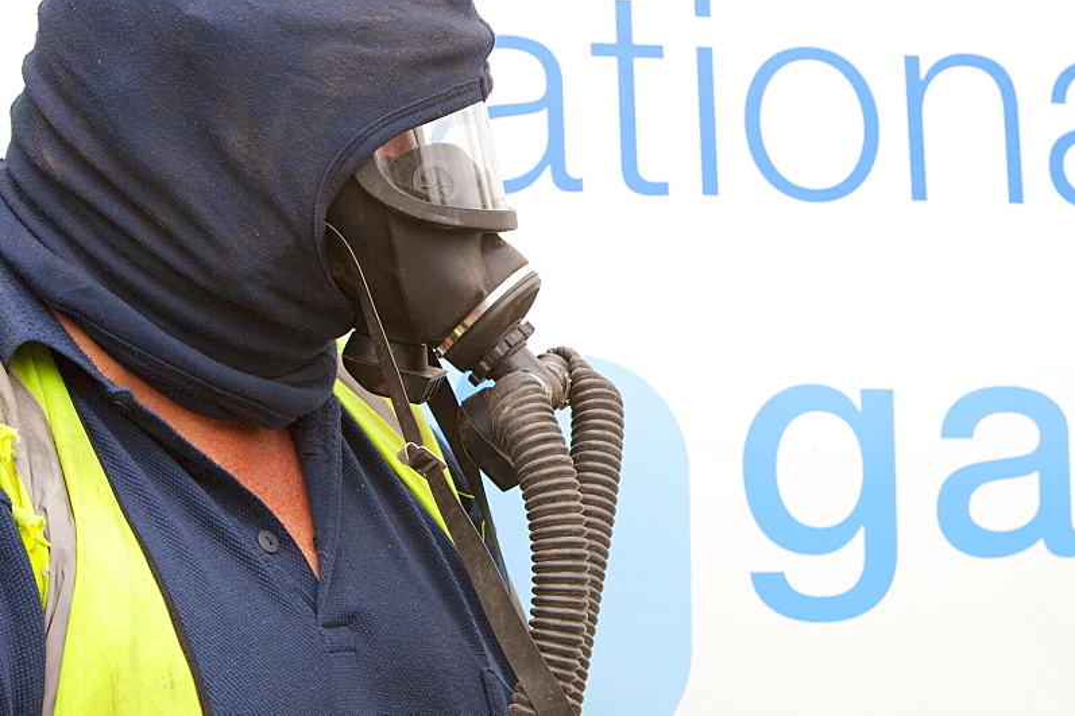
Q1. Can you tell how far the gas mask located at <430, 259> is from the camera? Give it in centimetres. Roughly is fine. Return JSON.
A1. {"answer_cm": 126}

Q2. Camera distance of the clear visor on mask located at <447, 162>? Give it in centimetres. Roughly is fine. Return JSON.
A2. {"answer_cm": 126}

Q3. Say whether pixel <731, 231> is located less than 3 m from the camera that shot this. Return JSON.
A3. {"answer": true}

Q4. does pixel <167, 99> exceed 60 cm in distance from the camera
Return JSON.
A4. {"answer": true}

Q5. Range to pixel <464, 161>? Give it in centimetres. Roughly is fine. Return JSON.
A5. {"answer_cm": 127}

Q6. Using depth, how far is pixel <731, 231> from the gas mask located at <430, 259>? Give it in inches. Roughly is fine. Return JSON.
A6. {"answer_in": 15}

